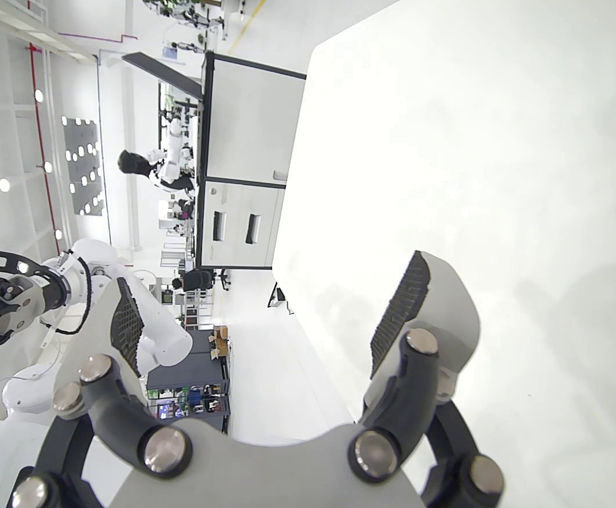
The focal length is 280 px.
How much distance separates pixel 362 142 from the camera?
46.5cm

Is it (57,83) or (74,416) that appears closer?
(74,416)

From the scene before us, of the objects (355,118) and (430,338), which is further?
(355,118)

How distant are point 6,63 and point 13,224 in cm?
301.6

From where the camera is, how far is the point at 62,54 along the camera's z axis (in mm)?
4859

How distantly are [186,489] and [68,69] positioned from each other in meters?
7.909

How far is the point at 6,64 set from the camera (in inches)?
164.74

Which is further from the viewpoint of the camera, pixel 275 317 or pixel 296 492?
pixel 275 317

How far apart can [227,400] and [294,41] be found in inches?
195.64

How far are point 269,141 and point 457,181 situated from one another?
0.766 meters

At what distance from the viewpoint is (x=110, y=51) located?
200.89 inches

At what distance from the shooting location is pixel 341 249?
0.510 metres

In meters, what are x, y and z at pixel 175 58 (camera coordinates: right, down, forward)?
(-2.769, -4.115, 5.512)

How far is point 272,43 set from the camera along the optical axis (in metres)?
3.025

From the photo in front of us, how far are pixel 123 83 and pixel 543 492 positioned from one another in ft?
23.979

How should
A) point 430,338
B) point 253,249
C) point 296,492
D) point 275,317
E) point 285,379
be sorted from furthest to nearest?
point 275,317
point 285,379
point 253,249
point 430,338
point 296,492

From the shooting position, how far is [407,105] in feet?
1.237

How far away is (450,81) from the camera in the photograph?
0.317 meters

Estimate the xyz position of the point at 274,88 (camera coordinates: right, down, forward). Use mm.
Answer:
(-111, -529, 889)

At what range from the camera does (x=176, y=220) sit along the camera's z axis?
6.085 meters

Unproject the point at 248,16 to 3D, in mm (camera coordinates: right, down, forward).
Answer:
(-924, -3695, 4186)

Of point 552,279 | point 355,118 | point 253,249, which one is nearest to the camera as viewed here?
point 552,279

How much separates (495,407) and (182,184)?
7.251 feet
